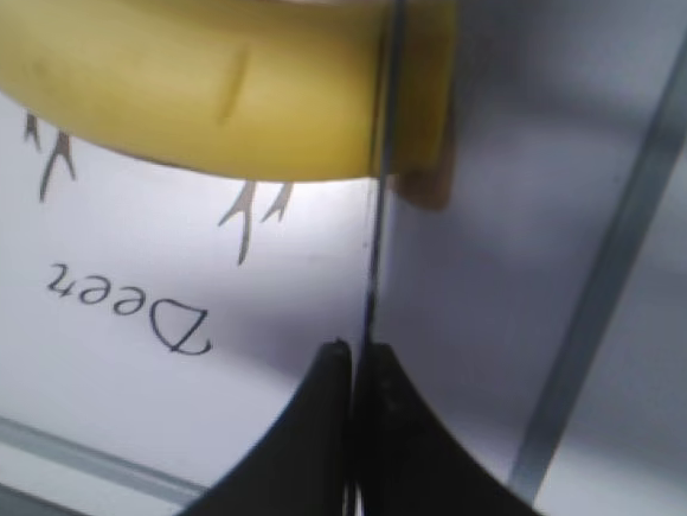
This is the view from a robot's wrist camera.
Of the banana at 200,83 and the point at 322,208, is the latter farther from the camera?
Yes
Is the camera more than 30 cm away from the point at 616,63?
No
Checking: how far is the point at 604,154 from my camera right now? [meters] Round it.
Roughly 0.12 m
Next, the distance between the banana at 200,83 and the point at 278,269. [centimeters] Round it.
Roughly 5 cm
